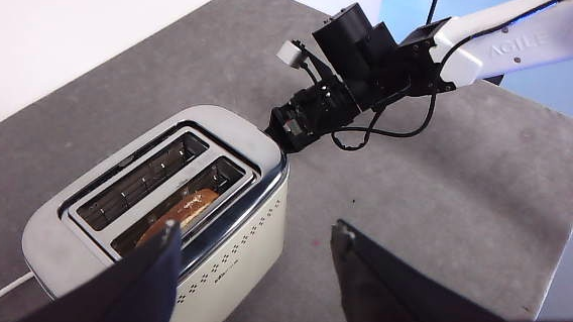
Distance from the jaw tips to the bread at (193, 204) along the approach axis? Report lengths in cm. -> 28.1
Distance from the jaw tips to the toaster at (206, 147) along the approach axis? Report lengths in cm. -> 34.3
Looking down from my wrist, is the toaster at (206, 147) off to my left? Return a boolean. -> True
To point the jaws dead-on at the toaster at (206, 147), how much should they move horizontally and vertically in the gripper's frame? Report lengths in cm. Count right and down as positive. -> [-5.5, 10.4]
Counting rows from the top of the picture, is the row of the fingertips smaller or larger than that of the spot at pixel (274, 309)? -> Smaller
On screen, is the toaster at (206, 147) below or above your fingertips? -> Above
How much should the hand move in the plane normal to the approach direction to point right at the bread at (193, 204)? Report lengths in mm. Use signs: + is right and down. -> [-63, 139]
